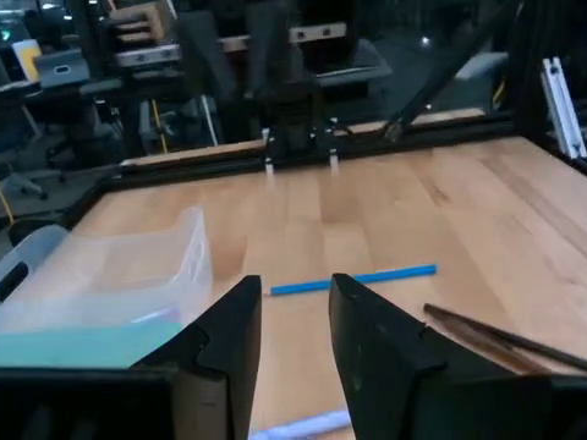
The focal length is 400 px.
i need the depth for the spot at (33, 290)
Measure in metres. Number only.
0.388
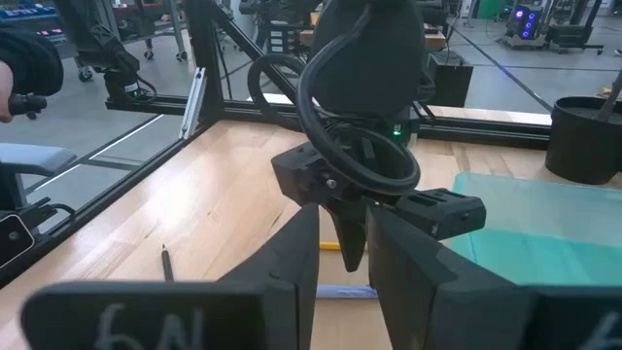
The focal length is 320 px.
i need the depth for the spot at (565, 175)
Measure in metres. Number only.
0.472
